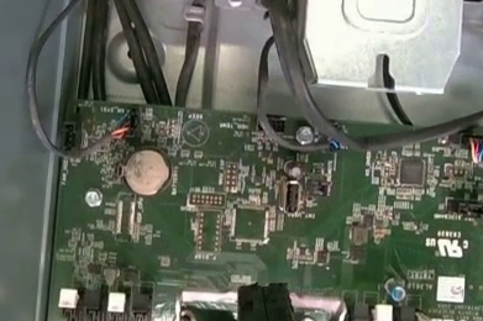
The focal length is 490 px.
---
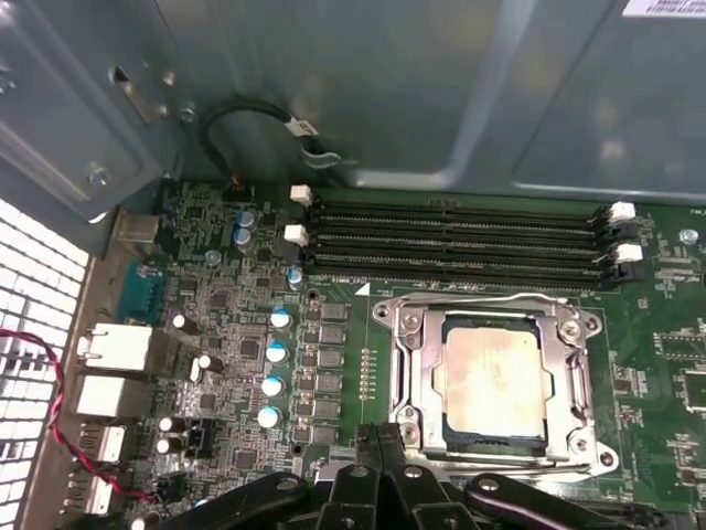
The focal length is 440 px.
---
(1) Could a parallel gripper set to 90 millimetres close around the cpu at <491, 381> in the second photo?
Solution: Yes.
